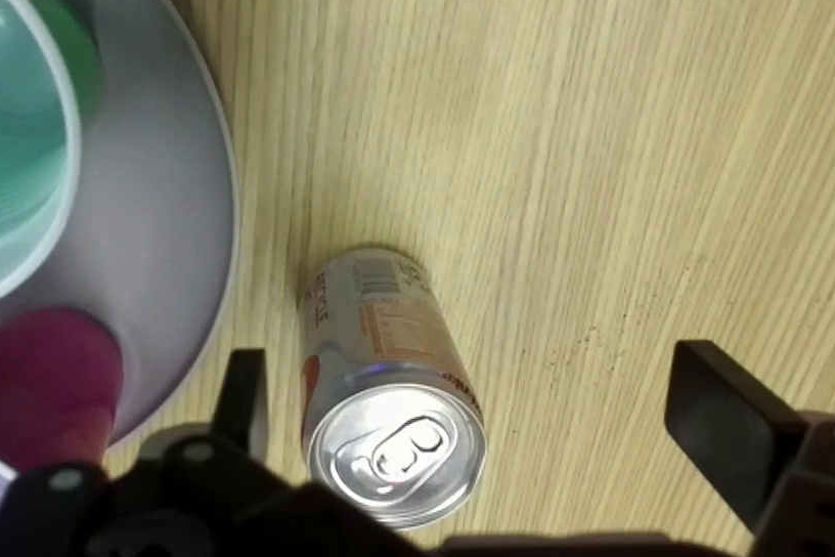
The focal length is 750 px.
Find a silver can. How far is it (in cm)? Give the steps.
Position in the image: (391, 409)
Edges: (303, 388), (469, 387)
Span in the image = √((469 - 303)² + (388 - 387)²) = 166 px
Actual span ≈ 5.0 cm
Distance = focal length × actual span / span in the image = 750 × 5.0 / 166 = 22.6 cm
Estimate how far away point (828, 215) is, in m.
0.306
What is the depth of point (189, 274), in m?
0.302
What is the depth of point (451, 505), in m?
0.227
